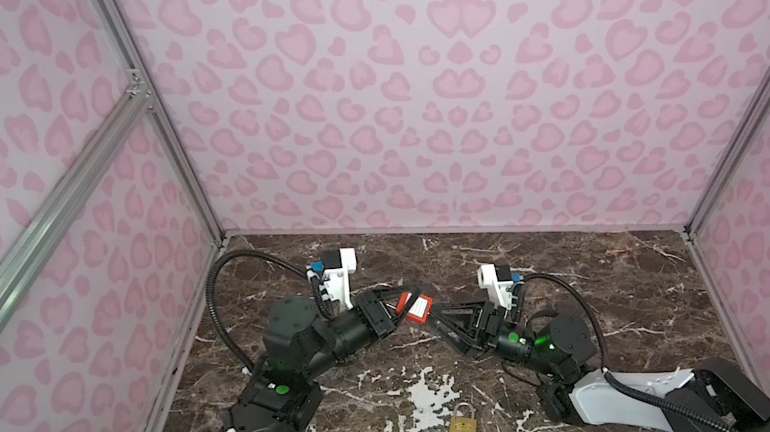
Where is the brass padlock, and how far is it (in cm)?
(467, 429), 89.6 cm
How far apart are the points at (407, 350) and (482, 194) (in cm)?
41.9
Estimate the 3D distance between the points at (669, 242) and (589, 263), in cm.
21.8
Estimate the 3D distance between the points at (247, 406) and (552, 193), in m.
0.86
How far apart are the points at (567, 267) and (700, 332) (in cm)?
30.3
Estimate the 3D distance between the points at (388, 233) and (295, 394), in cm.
68.6
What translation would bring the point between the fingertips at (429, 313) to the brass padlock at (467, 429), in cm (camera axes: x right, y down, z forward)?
6.7, 22.0, 14.9
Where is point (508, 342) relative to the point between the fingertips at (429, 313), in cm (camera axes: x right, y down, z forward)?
11.4, 3.9, -2.5
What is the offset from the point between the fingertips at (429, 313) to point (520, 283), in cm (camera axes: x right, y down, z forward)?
14.2, -4.3, 3.3
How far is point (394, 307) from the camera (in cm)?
71.1
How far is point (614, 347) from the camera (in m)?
1.02
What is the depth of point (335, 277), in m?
0.70
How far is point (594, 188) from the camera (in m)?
1.18
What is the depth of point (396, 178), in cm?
115.2
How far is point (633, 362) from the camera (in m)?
1.00
